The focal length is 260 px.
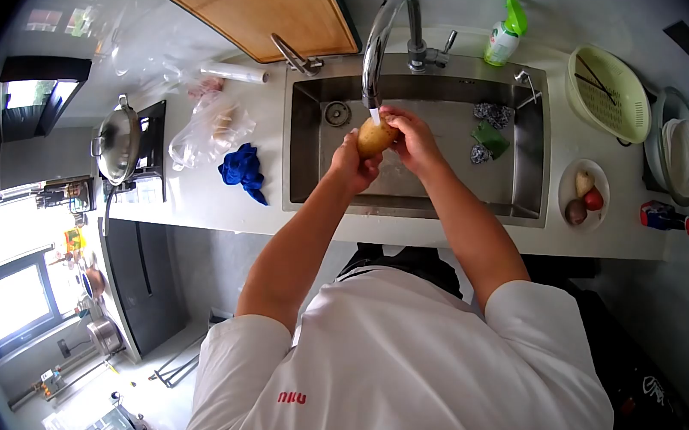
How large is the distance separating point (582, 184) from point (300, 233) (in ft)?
2.23

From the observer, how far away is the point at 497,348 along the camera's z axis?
20.3cm

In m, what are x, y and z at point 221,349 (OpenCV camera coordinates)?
(-0.154, 0.162, 0.267)

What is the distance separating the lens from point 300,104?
0.88 m

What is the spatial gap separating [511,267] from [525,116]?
625mm

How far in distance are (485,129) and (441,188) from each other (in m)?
0.48

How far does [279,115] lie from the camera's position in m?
0.70

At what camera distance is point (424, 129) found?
1.500 feet

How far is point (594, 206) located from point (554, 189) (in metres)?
0.13

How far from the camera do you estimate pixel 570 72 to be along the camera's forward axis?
14.80 inches

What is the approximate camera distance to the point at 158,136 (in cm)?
85.6

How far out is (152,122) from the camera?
0.81m

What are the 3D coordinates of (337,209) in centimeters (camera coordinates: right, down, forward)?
(-1.3, -1.0, 46.3)

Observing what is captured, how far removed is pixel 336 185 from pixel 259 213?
40.4 cm

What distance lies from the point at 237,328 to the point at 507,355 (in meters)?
0.31

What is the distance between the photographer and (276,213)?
0.75 metres

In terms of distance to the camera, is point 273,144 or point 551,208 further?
point 273,144

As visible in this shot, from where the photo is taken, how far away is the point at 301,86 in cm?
77.0

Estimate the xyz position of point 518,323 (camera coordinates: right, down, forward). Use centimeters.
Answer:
(19.1, 11.9, 22.5)
